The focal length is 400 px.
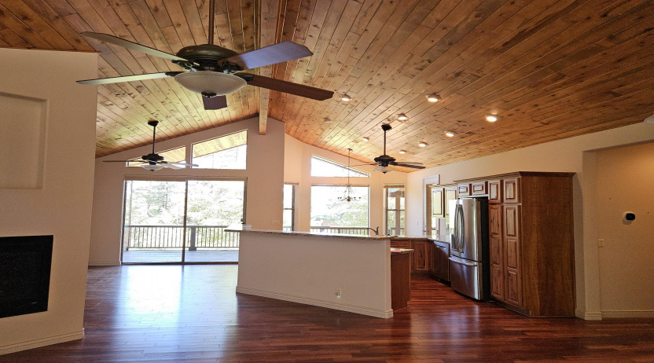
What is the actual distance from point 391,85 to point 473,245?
274cm

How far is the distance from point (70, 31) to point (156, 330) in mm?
2939

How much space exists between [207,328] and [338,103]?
3.57m

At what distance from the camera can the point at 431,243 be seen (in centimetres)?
794

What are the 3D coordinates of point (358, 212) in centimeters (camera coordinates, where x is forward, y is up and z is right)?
(1008, -78, 80)

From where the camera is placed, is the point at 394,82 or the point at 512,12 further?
the point at 394,82

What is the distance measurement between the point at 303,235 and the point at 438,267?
333 cm

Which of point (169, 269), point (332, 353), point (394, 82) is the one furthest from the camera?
point (169, 269)

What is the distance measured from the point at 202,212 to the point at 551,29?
7793 mm

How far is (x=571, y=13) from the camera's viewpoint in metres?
2.70

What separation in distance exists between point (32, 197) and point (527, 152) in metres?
5.94

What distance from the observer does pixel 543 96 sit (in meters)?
3.99

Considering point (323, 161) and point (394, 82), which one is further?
point (323, 161)

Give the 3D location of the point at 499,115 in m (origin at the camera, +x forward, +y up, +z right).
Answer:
(4.76, 0.78, 2.03)

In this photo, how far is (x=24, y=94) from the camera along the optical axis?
3.57 metres

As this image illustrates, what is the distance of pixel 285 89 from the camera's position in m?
2.59

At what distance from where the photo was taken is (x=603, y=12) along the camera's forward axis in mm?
2618

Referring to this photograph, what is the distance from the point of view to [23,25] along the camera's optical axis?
3.18 metres

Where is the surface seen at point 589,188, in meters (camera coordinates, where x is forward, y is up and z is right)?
(4.92, -0.08, 3.18)

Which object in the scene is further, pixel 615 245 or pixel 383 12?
pixel 615 245

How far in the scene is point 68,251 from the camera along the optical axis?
3799mm

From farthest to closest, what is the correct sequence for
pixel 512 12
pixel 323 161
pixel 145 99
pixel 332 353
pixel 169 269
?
pixel 323 161 → pixel 169 269 → pixel 145 99 → pixel 332 353 → pixel 512 12

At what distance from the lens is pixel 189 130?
8.58 m
